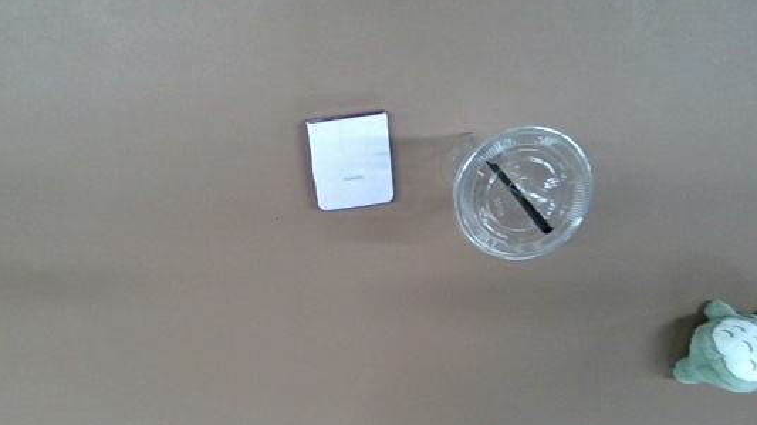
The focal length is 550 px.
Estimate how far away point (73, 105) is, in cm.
52.2
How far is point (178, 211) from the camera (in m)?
0.56
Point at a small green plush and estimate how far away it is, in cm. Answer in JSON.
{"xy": [729, 358], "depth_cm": 52.7}
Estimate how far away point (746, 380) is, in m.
0.53
